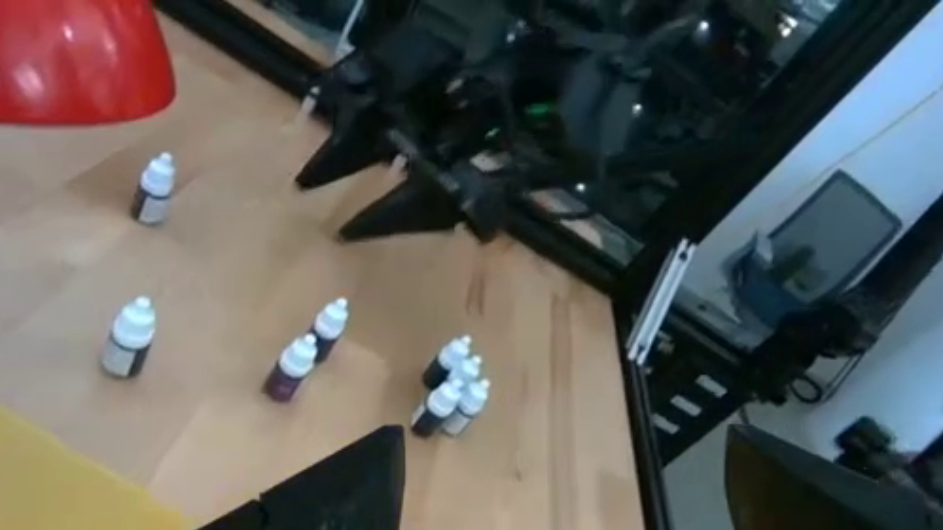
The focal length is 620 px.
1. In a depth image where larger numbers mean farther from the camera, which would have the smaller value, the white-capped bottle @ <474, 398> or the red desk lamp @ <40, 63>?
the red desk lamp
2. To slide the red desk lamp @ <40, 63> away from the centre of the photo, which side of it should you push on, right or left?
right
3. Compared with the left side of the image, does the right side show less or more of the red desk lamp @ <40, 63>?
less
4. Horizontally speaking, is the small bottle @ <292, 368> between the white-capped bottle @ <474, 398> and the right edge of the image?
no
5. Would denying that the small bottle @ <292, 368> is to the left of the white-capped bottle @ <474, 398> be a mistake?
yes
